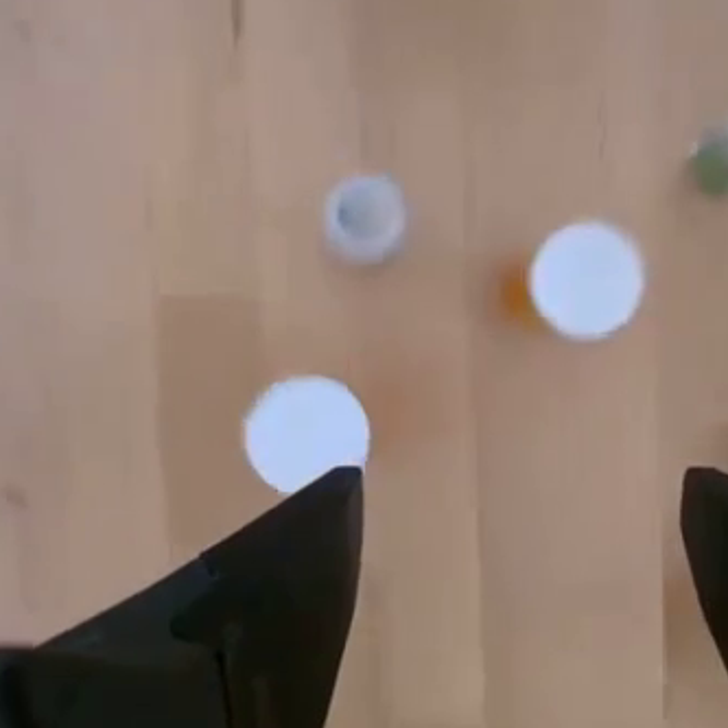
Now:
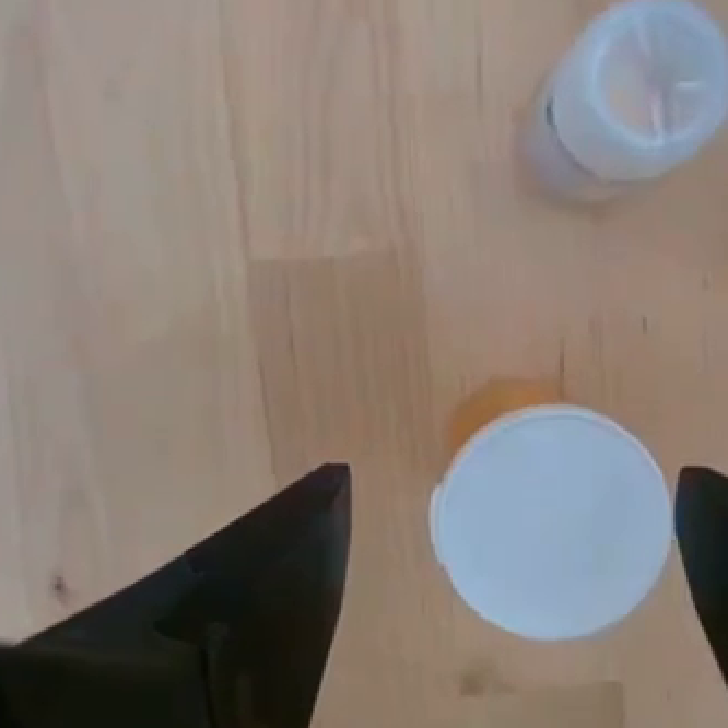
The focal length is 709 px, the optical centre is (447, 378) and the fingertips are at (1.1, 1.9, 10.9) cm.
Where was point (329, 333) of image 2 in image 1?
[204, 341]
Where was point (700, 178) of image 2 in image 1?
[423, 255]
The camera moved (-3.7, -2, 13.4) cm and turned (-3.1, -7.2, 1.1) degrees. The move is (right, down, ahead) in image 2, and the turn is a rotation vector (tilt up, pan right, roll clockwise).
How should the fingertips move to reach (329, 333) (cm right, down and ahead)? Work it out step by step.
Same point in image 1: (204, 341)
Lens distortion: small
With the camera's turn undone = (204, 341) rotated by (3.1, 7.2, -1.1) degrees = (298, 308)
Shift in x = 298 − 329 = -31 px
Pixels from centre = 298 − 447 = -149 px
Depth = (focal length × move right − pixels from centre × move ahead) / shift = (709 × (-3.7) − (-149) × 13.4) / (-31) = (-2623.3 − (-1996.6)) / (-31) = -626.7 / (-31) = 20.2 cm
Right of the camera = (x − centre x) × depth / focal length = (329 − 447) × 20.2 / 709 = -3.4 cm
Down from the camera = (y − centre y) × depth / focal length = (333 − 378) × 20.2 / 709 = -1.3 cm
From the fingertips = (right, down, depth) − fingertips = (-3.4, -1.3, 20.2) − (1.1, 1.9, 10.9) = (-4.5, -3.2, 9.3) cm
Between the fingers? no
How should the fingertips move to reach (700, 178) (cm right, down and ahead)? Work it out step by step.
Same point in image 1: (423, 255)
Lens distortion: small
With the camera's turn undone = (423, 255) rotated by (3.1, 7.2, -1.1) degrees = (510, 214)
Shift in x = 510 − 700 = -190 px
Pixels from centre = 510 − 447 = 63 px
Depth = (focal length × move right − pixels from centre × move ahead) / shift = (709 × (-3.7) − 63 × 13.4) / (-190) = (-2623.3 − 844.2) / (-190) = -3467.5 / (-190) = 18.2 cm
Right of the camera = (x − centre x) × depth / focal length = (700 − 447) × 18.2 / 709 = 6.5 cm
Down from the camera = (y − centre y) × depth / focal length = (178 − 378) × 18.2 / 709 = -5.1 cm
From the fingertips = (right, down, depth) − fingertips = (6.5, -5.1, 18.2) − (1.1, 1.9, 10.9) = (5.4, -7.0, 7.3) cm
Between the fingers? no
